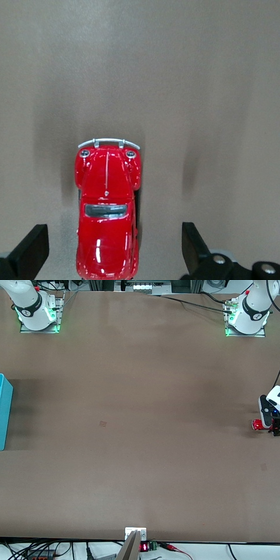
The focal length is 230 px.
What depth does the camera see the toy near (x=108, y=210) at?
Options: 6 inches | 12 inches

6 inches

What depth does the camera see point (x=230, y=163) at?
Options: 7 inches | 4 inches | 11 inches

7 inches

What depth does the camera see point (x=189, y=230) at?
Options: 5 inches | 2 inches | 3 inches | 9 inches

5 inches

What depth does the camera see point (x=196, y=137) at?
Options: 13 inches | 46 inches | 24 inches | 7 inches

7 inches

